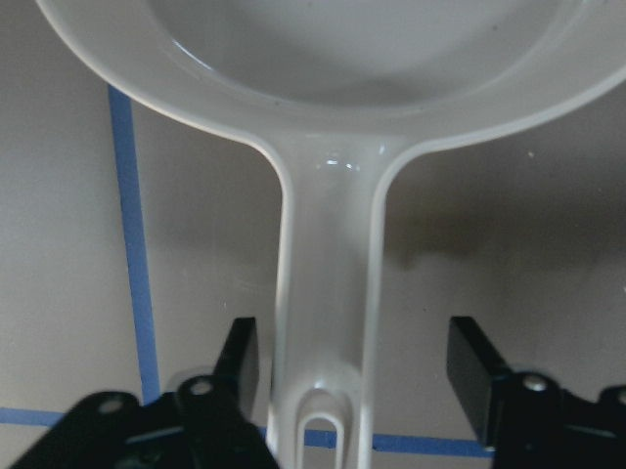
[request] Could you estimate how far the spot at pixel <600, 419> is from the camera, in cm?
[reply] About 10 cm.
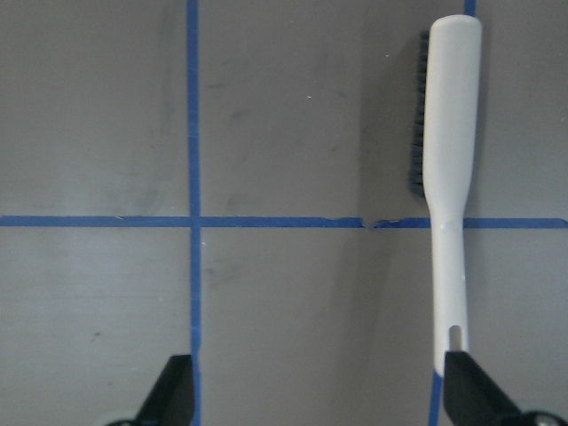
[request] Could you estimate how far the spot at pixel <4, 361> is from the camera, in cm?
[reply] About 37 cm.
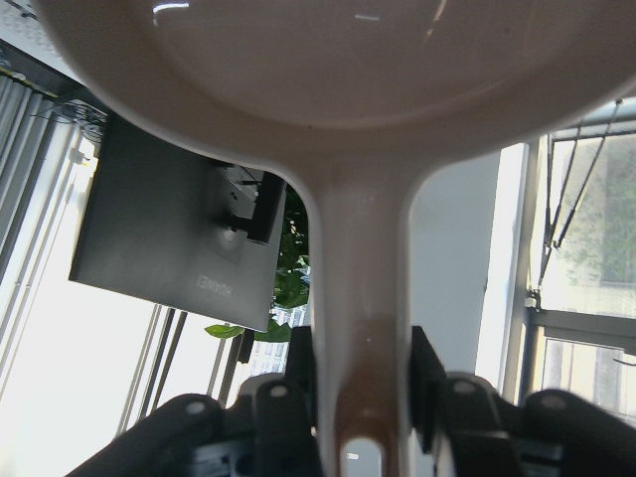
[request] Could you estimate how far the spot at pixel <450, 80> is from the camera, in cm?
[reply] About 18 cm.
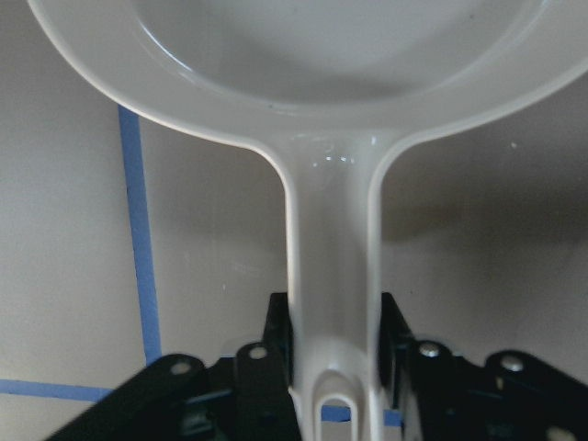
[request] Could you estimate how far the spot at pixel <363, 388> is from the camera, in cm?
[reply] About 14 cm.
